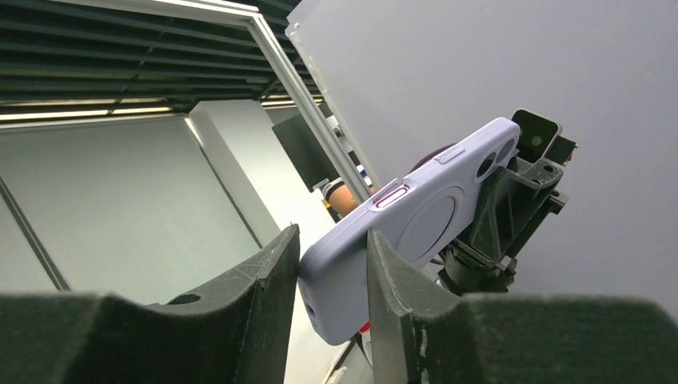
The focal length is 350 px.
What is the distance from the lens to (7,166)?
7.411 feet

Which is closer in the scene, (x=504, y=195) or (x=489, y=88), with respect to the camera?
(x=504, y=195)

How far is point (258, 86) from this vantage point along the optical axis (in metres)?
3.795

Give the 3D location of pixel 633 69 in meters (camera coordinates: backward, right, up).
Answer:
(-0.497, 0.418, 0.176)

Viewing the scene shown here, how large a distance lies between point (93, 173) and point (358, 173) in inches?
105.51

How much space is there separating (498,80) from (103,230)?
2.806 meters

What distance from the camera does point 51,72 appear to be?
2.113 meters

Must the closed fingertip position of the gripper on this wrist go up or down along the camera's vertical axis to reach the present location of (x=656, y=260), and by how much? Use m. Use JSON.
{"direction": "down", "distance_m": 0.093}

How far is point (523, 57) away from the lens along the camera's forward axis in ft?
1.877

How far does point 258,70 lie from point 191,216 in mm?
1580

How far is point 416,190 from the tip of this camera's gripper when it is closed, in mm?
44

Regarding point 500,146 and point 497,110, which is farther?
point 497,110

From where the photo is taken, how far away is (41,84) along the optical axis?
222.2 cm

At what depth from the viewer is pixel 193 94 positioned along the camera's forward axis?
3.258 meters

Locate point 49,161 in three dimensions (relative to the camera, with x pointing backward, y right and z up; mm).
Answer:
(-2435, -2103, 207)

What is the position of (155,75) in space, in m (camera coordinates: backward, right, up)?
(-2.709, -1.494, 0.902)

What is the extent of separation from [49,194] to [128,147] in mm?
690

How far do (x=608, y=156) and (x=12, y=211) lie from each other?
302.9 cm

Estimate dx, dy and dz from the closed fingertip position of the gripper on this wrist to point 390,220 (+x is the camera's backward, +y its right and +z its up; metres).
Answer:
(-0.006, 0.026, 0.005)

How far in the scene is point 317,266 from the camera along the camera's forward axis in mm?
132

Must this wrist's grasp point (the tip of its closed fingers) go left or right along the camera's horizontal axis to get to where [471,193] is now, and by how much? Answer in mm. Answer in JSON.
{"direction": "right", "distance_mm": 77}

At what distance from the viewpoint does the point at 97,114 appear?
275.7 centimetres

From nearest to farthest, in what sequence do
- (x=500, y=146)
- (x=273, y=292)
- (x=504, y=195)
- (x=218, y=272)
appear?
(x=273, y=292), (x=500, y=146), (x=504, y=195), (x=218, y=272)

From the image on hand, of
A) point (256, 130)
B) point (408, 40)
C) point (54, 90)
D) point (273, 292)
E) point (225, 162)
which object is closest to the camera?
point (273, 292)

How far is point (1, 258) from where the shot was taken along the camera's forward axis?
2.072 metres

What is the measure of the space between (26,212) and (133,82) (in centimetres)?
115.3

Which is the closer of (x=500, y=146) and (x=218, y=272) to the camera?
(x=500, y=146)
